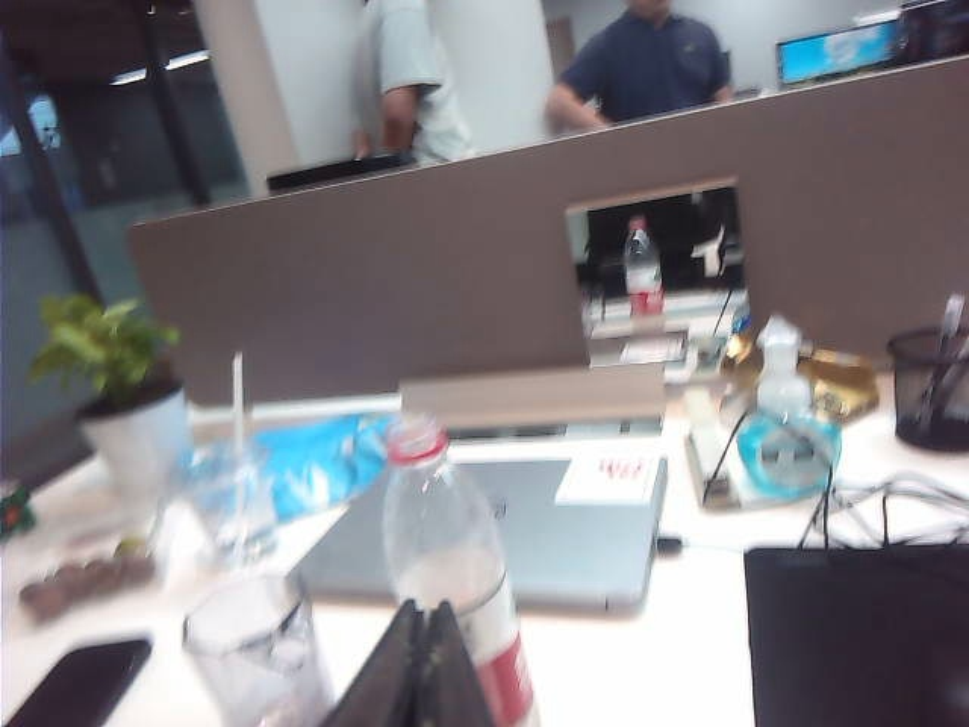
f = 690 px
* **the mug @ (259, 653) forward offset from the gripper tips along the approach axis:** 193 millimeters.
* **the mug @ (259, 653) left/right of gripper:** Left.
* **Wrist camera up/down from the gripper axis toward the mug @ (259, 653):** Down.
